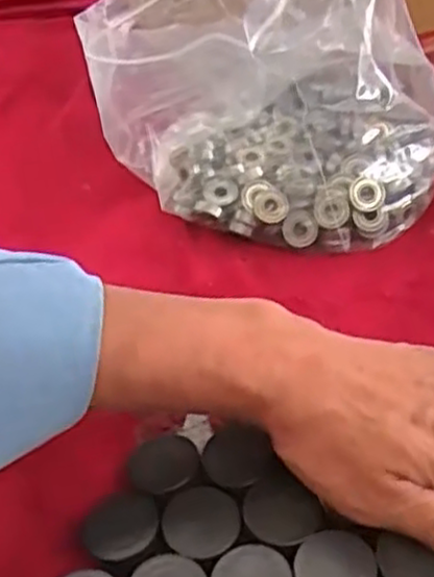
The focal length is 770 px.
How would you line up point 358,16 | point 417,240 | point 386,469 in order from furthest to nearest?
point 417,240 → point 358,16 → point 386,469

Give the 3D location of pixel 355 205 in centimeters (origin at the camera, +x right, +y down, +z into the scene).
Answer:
(8.2, -4.9, 45.4)

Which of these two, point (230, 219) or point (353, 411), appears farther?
point (230, 219)

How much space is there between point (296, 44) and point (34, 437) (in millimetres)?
234

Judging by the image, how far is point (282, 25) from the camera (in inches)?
15.17

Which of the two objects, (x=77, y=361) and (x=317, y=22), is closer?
(x=77, y=361)

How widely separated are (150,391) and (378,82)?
21.6 cm

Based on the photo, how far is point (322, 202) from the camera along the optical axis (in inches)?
17.98

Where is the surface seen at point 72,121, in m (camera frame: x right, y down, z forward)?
(-0.113, -0.131, 0.613)

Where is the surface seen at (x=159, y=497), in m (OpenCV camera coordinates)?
(-0.025, 0.093, 0.336)

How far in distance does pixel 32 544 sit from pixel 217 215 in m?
0.225

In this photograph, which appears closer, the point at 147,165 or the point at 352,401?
the point at 352,401

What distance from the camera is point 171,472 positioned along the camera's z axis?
1.131 ft

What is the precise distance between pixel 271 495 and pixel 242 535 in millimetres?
22

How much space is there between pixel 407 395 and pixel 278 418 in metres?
0.054

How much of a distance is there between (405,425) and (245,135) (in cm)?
26.1

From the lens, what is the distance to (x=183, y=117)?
18.75 inches

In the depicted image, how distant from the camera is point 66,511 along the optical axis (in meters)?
0.345

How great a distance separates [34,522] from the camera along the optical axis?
0.343 m

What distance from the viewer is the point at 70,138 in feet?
1.991

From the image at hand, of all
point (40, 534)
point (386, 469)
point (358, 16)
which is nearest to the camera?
point (386, 469)

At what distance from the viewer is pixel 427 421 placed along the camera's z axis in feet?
0.986

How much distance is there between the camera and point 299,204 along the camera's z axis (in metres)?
0.458
